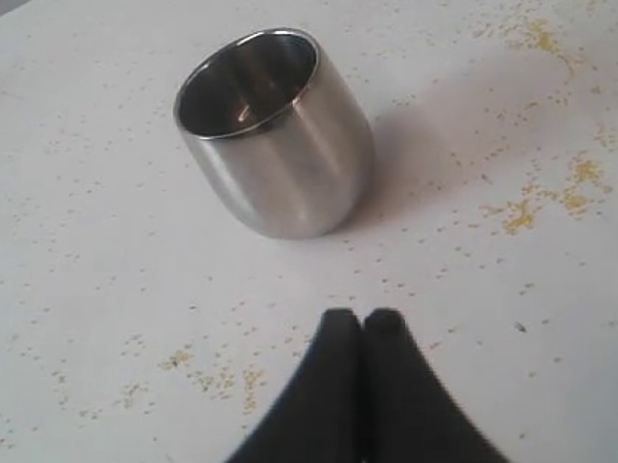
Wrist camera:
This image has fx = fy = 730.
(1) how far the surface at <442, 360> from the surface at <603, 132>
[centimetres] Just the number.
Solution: 12.3
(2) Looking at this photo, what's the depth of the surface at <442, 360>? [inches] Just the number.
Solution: 10.5
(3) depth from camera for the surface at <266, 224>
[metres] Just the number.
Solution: 0.314
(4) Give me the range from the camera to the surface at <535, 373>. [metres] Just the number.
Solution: 0.248
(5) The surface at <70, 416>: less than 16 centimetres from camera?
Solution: No.
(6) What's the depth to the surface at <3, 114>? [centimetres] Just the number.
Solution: 54.9
